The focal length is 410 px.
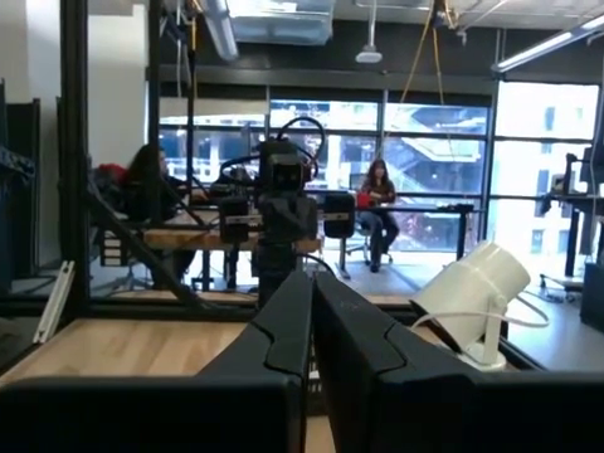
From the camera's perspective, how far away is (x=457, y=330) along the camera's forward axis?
589 millimetres

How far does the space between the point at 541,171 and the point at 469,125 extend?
3.126 ft

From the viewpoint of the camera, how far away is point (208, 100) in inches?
178.02

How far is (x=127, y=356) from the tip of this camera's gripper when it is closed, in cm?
58.1

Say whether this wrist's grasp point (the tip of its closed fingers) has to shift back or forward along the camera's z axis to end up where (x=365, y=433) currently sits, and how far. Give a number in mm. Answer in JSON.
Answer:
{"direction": "back", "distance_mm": 42}

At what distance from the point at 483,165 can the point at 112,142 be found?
12.851 ft

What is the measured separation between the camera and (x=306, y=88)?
456.2cm

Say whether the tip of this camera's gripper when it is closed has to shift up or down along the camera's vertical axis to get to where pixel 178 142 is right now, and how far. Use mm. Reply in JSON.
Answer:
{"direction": "up", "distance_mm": 847}

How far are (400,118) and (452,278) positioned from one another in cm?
429.5

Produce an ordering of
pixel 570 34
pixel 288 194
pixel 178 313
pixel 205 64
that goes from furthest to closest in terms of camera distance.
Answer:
pixel 205 64 → pixel 570 34 → pixel 178 313 → pixel 288 194

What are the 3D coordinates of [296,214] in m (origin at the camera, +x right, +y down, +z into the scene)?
(-0.008, -0.016, 0.538)

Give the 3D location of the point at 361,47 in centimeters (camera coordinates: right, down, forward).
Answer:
(65.1, -197.1, 452.1)

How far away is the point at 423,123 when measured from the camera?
4.637 m

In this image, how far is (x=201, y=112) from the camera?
451.5cm

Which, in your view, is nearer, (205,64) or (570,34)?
(570,34)

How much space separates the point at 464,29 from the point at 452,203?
6.199ft

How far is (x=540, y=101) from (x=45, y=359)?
5.292m

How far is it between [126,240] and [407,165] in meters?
4.253

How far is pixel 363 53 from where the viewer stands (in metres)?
4.166

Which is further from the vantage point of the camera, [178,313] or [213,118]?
[213,118]

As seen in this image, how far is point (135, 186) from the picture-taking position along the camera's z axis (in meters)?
2.210

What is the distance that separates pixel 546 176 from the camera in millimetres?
4698

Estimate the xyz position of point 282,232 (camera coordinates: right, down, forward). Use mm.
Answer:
(-26, 7, 531)

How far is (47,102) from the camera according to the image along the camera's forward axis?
3.574 meters

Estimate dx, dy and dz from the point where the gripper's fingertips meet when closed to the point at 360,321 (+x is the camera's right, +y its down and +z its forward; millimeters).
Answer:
(7, 0, -33)

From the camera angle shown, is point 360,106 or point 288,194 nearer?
point 288,194

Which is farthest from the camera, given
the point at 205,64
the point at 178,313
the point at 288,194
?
the point at 205,64
